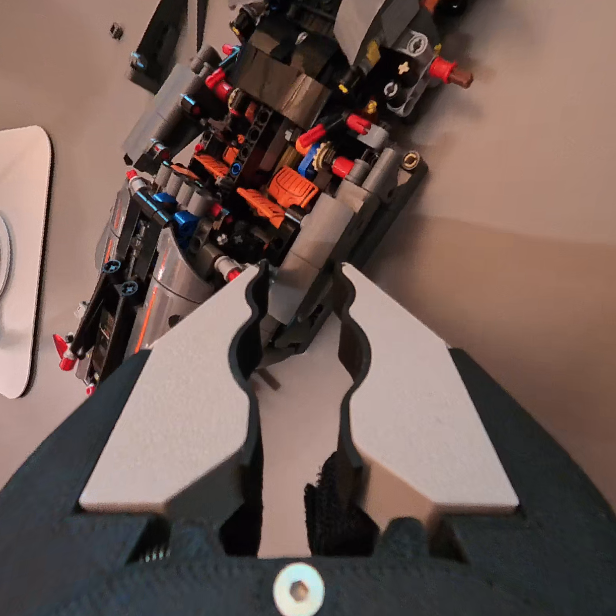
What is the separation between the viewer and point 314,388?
194 mm

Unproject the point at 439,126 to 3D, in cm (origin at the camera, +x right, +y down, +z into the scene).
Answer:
(5.3, -7.4, 16.7)

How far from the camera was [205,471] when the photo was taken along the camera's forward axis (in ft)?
0.218

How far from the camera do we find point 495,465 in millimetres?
69

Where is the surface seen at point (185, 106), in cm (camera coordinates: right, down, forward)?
(-5.5, -8.9, 17.9)

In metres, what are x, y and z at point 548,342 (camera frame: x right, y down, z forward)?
(0.086, 0.013, 0.146)

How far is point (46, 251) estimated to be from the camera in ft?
1.053

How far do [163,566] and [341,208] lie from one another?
0.118 meters

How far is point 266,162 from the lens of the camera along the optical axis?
163mm

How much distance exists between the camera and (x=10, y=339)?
0.341m

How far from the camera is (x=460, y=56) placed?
0.537ft

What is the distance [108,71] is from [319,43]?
0.209 meters

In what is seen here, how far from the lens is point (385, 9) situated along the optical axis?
13.2 centimetres

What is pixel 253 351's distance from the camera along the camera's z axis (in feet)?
0.341
